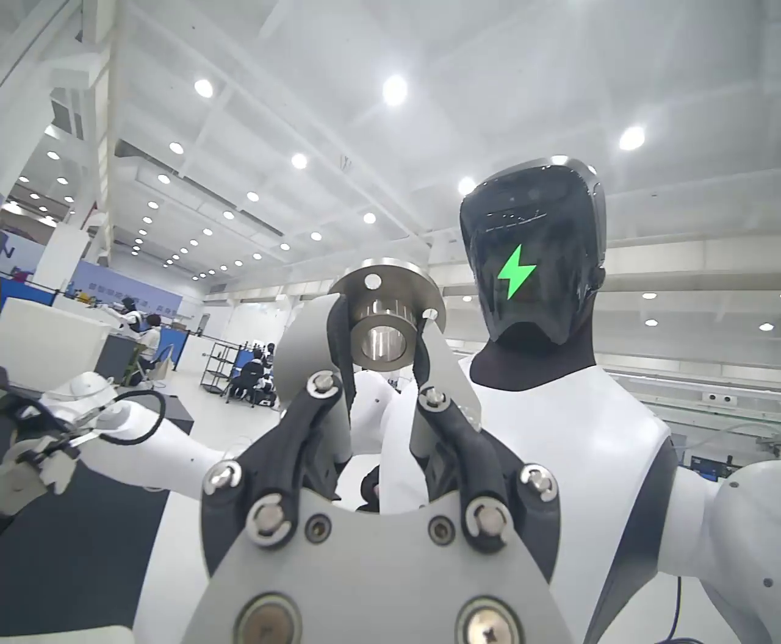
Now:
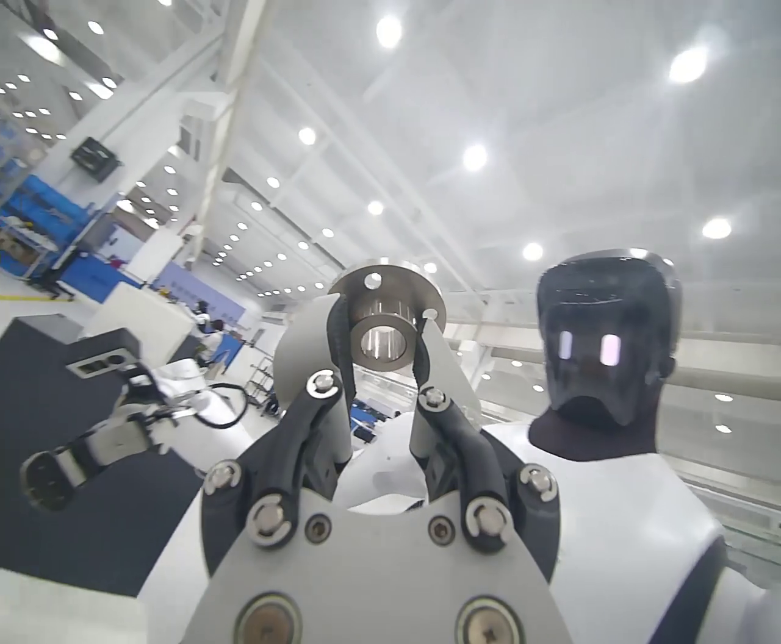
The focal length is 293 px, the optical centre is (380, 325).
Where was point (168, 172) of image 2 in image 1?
[52, 158]
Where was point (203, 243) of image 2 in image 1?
[113, 232]
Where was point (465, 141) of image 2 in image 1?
[381, 73]
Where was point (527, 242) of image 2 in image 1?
[459, 176]
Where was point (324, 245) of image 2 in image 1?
[251, 211]
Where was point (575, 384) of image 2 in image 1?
[509, 312]
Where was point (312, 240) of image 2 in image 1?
[237, 208]
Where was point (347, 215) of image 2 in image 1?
[269, 173]
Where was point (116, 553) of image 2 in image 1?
[102, 577]
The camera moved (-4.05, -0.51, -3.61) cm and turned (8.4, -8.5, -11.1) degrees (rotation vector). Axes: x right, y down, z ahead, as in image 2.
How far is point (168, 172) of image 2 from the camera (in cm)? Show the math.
Same point in image 1: (52, 158)
Lens distortion: too large to triangulate
Depth by eye ≈ 650.5 cm
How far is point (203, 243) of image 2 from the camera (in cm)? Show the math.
Same point in image 1: (113, 232)
Lens distortion: too large to triangulate
Depth by eye ≈ 776.9 cm
